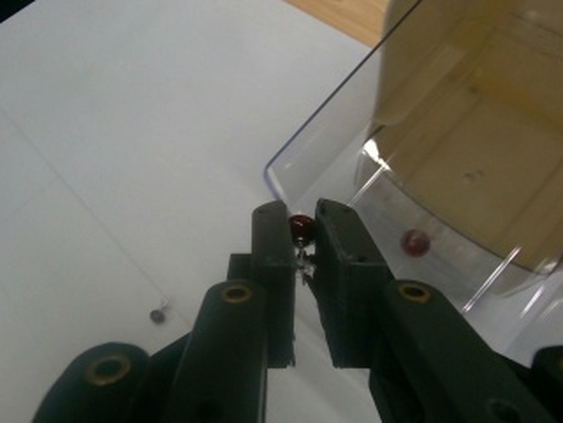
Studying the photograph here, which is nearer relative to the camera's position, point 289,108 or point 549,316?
point 549,316

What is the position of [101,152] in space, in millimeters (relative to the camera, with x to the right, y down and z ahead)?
(-170, -56, 353)

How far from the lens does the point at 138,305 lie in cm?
29.0

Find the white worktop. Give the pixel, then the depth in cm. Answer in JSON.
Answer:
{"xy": [53, 177], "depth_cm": 34.6}

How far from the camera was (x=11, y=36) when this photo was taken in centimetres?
42.9

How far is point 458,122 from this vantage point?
1.032 feet

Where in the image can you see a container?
(317,140)

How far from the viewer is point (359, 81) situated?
0.576 feet

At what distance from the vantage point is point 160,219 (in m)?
0.319

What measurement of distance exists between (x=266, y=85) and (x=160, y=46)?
0.431ft

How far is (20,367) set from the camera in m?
0.278

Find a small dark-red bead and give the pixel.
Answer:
[299, 230]

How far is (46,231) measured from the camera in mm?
323

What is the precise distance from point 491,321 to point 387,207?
105 mm

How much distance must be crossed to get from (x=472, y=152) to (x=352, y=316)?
271 millimetres

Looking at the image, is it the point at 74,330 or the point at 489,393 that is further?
the point at 74,330

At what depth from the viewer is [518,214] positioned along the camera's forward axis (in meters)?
0.281

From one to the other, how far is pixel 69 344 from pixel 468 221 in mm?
311

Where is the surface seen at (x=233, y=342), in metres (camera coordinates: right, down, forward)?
(-0.008, 0.020, 0.059)

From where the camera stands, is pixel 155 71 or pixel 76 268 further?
pixel 155 71
